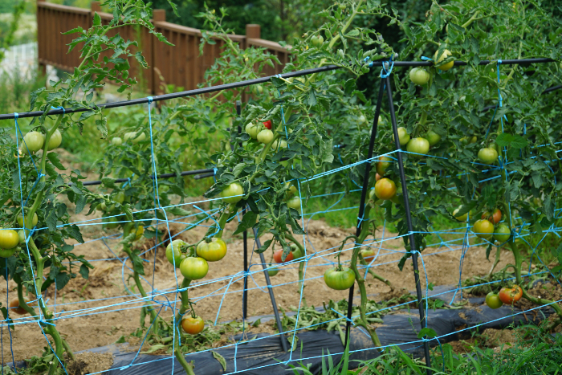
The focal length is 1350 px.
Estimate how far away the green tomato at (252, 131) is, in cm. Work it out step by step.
Endpoints: (257, 124), (251, 137)
Real span ≈ 4.6 cm
Span in the image = √((257 - 251)² + (137 - 124)²) = 14 px
Distance from the camera = focal length × real span / span in the image = 1350 × 4.6 / 14 = 443.6 cm
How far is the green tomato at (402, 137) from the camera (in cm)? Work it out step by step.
Endpoints: (401, 126), (405, 145)
Real span ≈ 5.9 cm
Span in the image = √((405 - 401)² + (145 - 126)²) = 19 px
Distance from the camera = focal length × real span / span in the image = 1350 × 5.9 / 19 = 419.2 cm
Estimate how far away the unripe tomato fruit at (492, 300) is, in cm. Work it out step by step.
Endpoints: (489, 292), (497, 308)
Real span ≈ 6.1 cm
Span in the image = √((497 - 489)² + (308 - 292)²) = 18 px
Distance from the camera = focal length × real span / span in the image = 1350 × 6.1 / 18 = 457.5 cm
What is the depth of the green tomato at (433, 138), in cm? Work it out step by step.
Endpoints: (428, 130), (435, 144)
Real span ≈ 4.9 cm
Span in the image = √((435 - 428)² + (144 - 130)²) = 16 px
Distance from the camera = focal length × real span / span in the image = 1350 × 4.9 / 16 = 413.4 cm
